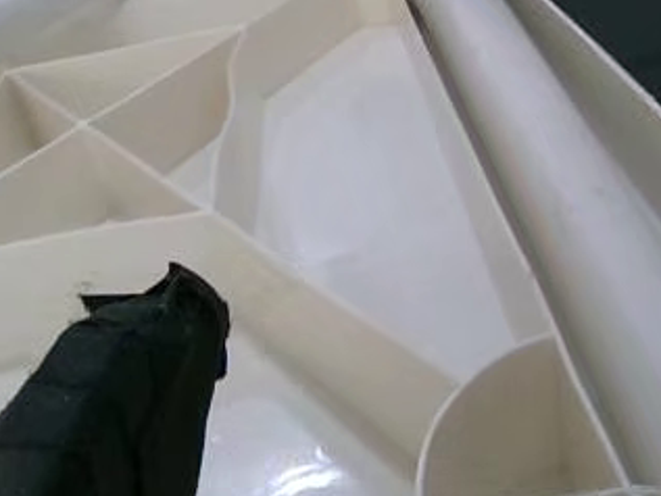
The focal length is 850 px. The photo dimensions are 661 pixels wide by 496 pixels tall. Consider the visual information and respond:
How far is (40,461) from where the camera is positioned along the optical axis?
0.216 feet

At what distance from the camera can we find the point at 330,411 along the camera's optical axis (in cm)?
17.3

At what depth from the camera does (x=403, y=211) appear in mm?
223

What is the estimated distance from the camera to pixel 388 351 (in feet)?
0.510

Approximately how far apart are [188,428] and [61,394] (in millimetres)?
21

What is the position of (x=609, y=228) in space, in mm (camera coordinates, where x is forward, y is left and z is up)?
(176, -60, 4)

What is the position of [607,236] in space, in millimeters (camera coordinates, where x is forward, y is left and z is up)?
(174, -59, 2)

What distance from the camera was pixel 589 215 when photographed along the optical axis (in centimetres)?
17.9

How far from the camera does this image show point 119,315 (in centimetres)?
8.8

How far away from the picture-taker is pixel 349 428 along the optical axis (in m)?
0.168

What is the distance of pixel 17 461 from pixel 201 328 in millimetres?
32

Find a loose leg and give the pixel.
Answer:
(557, 240)

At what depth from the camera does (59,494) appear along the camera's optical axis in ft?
0.214
